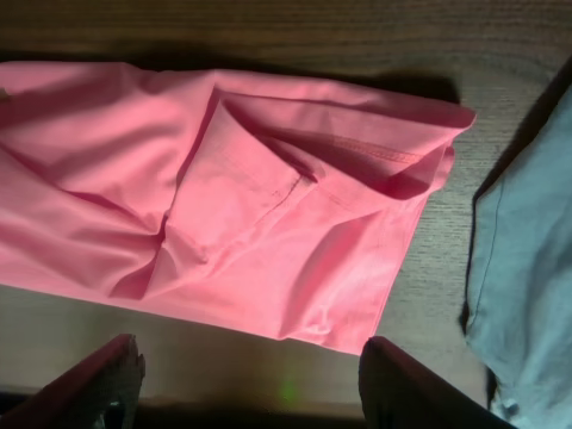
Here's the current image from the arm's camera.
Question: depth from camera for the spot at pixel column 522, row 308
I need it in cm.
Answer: 25.4 cm

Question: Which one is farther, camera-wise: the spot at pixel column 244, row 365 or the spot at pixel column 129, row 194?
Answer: the spot at pixel column 244, row 365

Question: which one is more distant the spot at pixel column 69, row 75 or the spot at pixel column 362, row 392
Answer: the spot at pixel column 69, row 75

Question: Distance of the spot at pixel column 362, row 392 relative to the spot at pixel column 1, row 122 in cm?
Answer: 22.0 cm

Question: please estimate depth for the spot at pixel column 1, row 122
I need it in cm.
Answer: 19.5 cm

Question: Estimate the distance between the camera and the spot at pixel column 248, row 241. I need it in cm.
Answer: 22.3 cm

